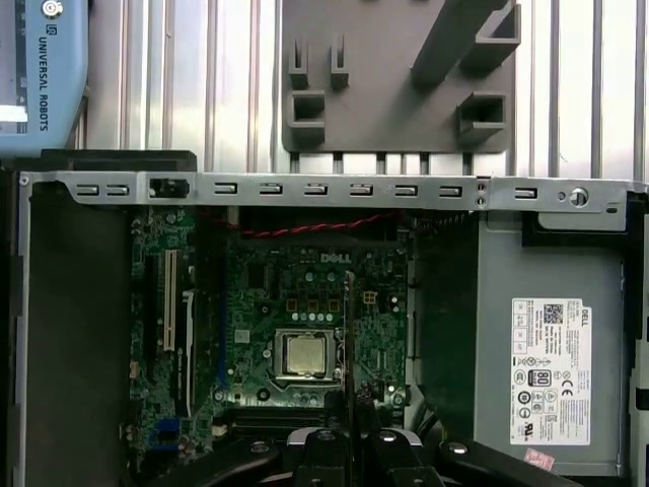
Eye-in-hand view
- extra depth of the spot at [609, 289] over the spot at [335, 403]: 0.062 m
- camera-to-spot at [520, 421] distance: 0.210 m
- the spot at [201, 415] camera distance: 0.352 m
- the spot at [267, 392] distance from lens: 0.351 m
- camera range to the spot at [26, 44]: 0.335 m
